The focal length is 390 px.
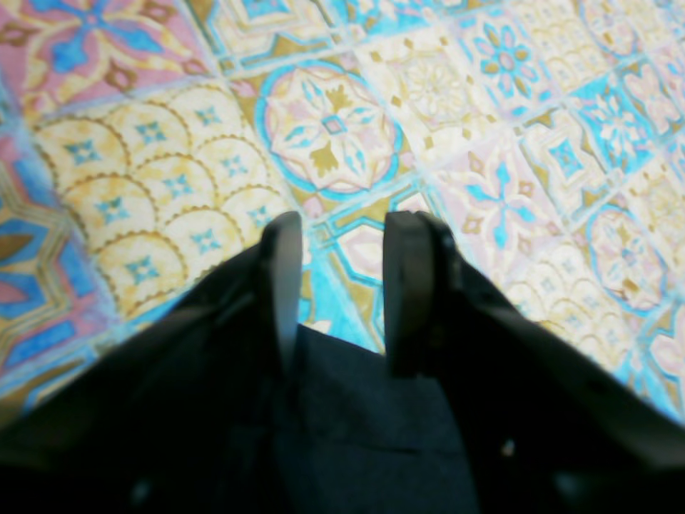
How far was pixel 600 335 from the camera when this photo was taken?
255 millimetres

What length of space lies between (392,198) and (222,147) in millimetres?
96

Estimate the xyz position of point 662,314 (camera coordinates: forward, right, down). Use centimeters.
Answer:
(28.7, 24.6, 4.4)

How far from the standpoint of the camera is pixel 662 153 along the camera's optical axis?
14.00 inches

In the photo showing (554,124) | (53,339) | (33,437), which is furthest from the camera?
(554,124)

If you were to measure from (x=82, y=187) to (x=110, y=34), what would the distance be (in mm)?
80

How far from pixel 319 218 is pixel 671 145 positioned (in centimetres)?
38.4

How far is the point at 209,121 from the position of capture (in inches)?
7.66

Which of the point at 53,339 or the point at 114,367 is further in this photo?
the point at 53,339

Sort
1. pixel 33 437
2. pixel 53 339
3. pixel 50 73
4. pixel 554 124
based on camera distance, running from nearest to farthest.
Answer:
pixel 33 437 < pixel 53 339 < pixel 50 73 < pixel 554 124

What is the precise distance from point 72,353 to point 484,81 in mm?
301

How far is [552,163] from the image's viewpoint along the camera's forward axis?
289mm

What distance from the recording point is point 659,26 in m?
0.436

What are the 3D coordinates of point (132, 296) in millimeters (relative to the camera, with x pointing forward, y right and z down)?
(161, -86, 16)

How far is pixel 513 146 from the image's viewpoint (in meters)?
0.277

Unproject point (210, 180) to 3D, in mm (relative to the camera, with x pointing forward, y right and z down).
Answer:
(187, -62, -36)

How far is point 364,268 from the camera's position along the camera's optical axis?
0.205 meters

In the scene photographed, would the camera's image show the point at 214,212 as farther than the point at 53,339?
Yes

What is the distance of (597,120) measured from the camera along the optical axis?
32.9 cm

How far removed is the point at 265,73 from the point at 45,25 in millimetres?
98

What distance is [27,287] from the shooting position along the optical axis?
0.149m

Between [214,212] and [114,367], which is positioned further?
[214,212]

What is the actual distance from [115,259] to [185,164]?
0.053 metres
